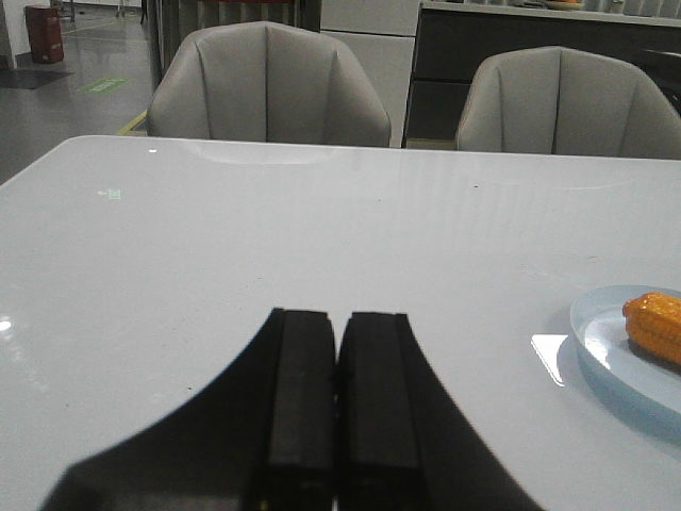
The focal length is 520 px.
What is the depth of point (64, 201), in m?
0.623
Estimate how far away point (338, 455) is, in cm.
7.5
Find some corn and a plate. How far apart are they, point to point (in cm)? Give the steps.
Corn: pixel (653, 313), depth ~ 40.3 cm
Plate: pixel (597, 318), depth ~ 46.0 cm
Offset in the image plane ~ 2.0 cm
Depth offset = 46.0 - 40.3 = 5.7 cm
Straight-line distance = sqrt(offset in the image plane**2 + depth offset**2) = sqrt(2.0**2 + 5.7**2) = 6.0 cm
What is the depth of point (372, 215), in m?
0.646
